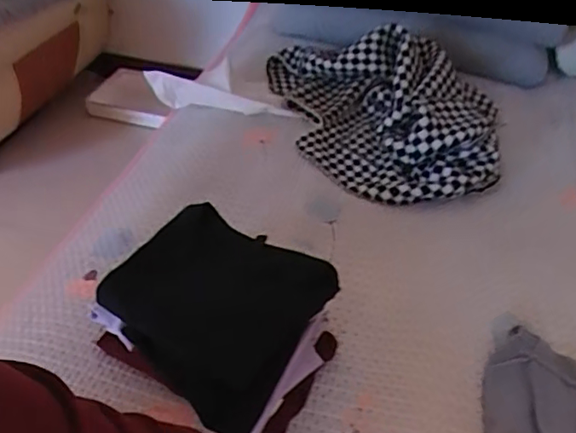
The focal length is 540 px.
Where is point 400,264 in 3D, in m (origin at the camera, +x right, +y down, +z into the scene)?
(0.175, 0.075, 0.839)

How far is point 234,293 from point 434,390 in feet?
0.913

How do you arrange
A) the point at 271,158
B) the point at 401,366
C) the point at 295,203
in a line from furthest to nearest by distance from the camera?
the point at 271,158, the point at 295,203, the point at 401,366

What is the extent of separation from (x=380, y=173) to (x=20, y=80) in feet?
4.368

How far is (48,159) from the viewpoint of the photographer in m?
1.925

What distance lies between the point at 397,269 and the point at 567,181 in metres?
0.467

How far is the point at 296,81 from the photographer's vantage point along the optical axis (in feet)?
4.479

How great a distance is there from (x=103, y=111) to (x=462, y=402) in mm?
2359

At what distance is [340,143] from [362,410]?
61.9 cm

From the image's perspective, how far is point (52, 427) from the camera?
218 mm

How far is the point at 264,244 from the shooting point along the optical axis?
67.4 cm

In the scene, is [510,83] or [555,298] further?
[510,83]

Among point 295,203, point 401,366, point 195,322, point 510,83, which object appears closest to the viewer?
point 195,322

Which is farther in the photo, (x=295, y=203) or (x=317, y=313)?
(x=295, y=203)

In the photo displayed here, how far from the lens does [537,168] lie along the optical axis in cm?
106.3

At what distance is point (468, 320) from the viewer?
2.478ft

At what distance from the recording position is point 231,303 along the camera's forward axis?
1.945ft

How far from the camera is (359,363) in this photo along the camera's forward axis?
0.678 metres

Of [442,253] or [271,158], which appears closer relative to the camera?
[442,253]

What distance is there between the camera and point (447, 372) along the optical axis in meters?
0.685

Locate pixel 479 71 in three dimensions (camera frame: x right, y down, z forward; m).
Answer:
(0.482, -0.366, 1.359)

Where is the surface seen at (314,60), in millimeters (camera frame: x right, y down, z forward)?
(66, -382, 1325)

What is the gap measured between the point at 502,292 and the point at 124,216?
0.601 meters
